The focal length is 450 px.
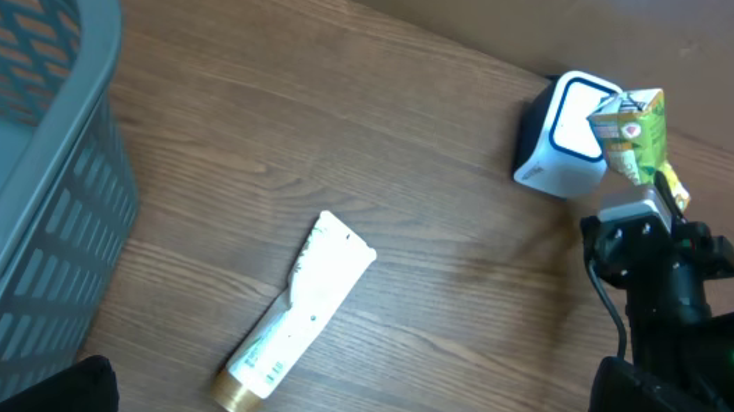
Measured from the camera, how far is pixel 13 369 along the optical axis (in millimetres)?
252

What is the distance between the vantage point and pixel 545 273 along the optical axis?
543 millimetres

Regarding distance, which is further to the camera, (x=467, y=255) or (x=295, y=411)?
(x=467, y=255)

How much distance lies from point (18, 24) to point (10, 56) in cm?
5.6

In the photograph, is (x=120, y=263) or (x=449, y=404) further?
(x=449, y=404)

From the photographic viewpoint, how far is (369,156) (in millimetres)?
532

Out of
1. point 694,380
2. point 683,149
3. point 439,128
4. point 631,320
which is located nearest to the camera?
point 694,380

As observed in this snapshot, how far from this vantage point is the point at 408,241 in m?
0.514

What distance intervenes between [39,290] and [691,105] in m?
0.724

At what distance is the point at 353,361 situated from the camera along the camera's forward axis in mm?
464

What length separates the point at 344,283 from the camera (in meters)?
0.457

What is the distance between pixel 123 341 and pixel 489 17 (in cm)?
54.4

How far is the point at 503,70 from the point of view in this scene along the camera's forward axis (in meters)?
0.610

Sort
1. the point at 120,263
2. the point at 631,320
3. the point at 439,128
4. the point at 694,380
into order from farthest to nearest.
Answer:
1. the point at 439,128
2. the point at 120,263
3. the point at 631,320
4. the point at 694,380

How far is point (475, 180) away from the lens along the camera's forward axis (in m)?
0.555

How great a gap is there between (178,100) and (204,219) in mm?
139

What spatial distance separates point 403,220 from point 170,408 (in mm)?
306

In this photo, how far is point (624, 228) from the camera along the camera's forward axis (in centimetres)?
37.3

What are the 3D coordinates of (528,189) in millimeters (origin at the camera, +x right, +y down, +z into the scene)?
(198, -19, 568)

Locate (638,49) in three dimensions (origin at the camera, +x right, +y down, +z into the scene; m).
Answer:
(0.317, -0.183, 0.548)

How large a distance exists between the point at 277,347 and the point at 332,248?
112 millimetres

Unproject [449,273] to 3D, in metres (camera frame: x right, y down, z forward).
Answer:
(0.092, 0.077, 0.515)

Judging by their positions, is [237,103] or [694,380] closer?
[694,380]
